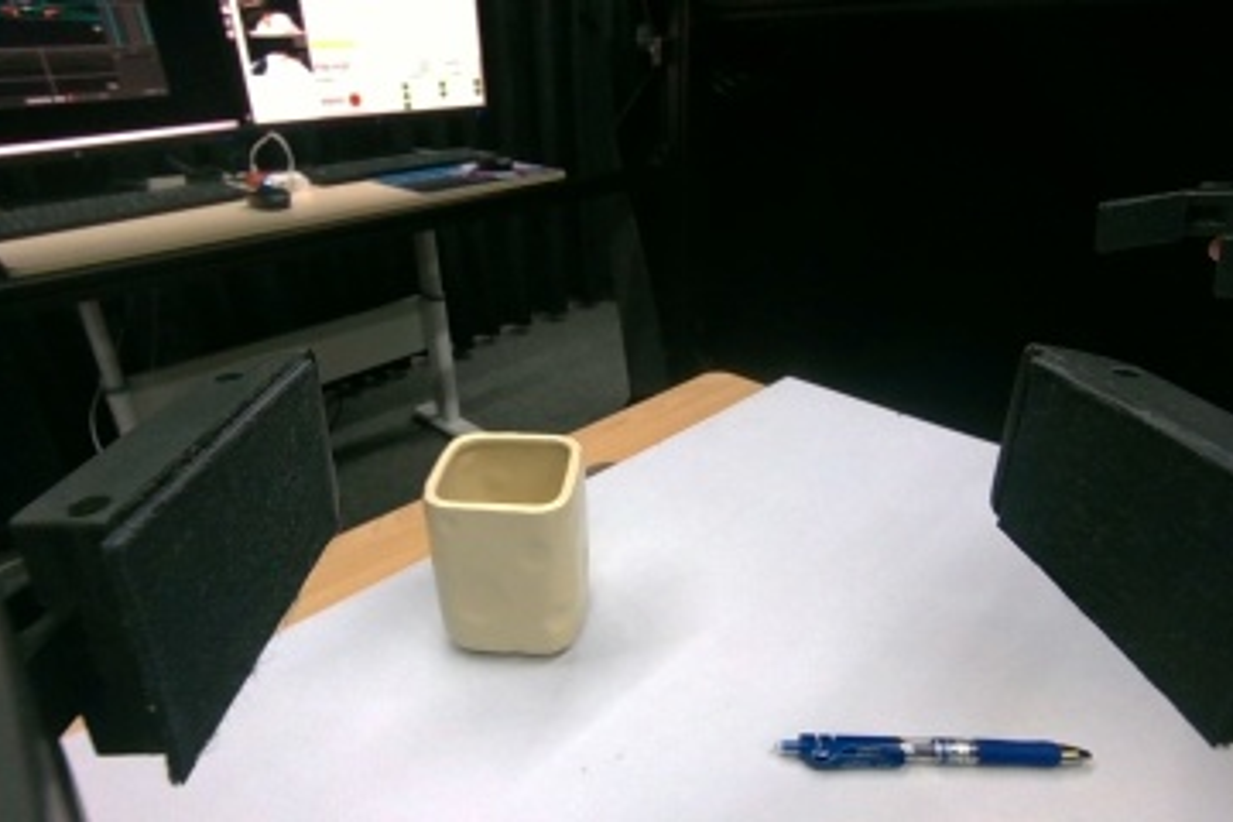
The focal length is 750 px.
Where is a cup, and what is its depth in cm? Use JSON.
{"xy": [508, 546], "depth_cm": 39.3}
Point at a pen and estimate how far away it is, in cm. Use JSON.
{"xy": [929, 751], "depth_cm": 36.3}
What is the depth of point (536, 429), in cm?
208.0
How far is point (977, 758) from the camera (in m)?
0.359
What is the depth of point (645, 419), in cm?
74.9
